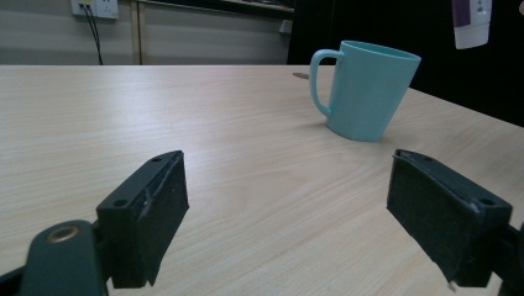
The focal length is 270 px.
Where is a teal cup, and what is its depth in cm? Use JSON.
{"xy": [376, 68], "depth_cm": 26.9}
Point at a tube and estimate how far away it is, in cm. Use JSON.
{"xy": [465, 14], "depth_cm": 26.3}
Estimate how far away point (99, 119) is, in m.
0.265
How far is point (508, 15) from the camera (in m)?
0.647
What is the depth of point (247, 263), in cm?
15.1
